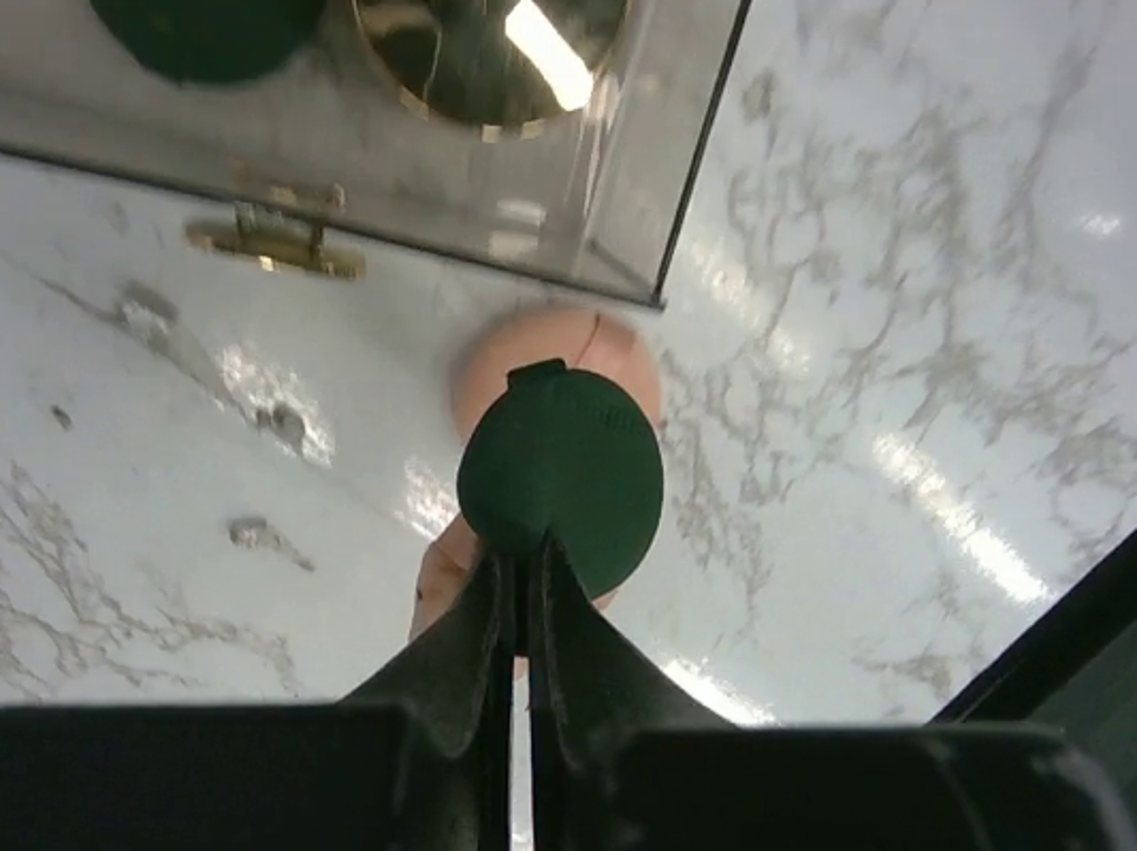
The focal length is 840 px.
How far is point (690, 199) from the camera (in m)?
0.232
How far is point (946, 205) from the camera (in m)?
0.251
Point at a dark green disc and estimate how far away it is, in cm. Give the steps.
Position in the image: (207, 11)
Endpoints: (97, 11), (321, 11)
Size in pixels = 321 − 97 = 224 px
True size ≈ 4.8 cm
Depth = focal length × true size ÷ size in pixels = 840 × 4.8 ÷ 224 = 18.0 cm
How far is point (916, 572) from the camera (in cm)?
30.3
